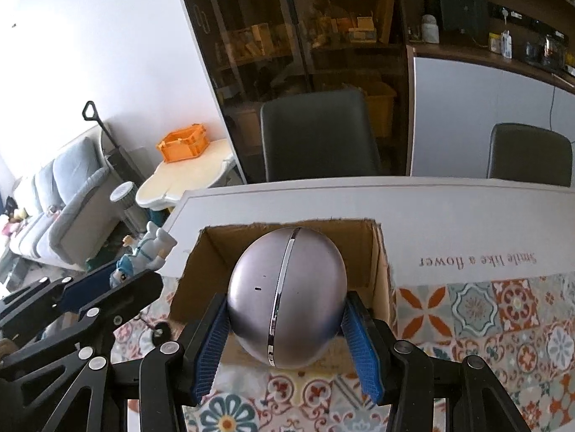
Query: Could you check if the figurine is to the left or right of the silver ball in this image?
Result: Left
Query: Would you say the silver ball is narrower than 20 mm? Reply YES or NO.
Result: NO
Query: Relative to the camera, is the box near x=220, y=247 closer or farther than the silver ball?
Result: Farther
Query: Destination is the figurine. Moving the box near x=220, y=247 there: closer to the camera or farther from the camera?
Result: Closer
